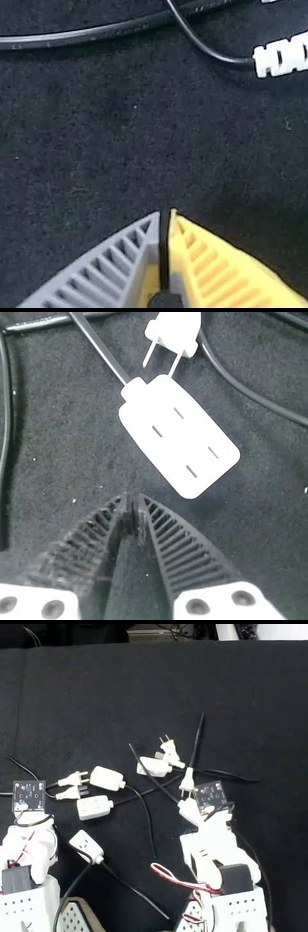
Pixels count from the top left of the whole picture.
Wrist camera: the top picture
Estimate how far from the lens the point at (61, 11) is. I'd say 16.2 centimetres.
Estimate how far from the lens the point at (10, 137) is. I'd say 15.8 centimetres.
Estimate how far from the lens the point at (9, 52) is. I'd say 16.3 centimetres.
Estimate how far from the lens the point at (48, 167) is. I'd say 15.4 centimetres.
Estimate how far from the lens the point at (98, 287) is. I'd say 9.7 centimetres.
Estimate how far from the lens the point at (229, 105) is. I'd say 14.8 centimetres.
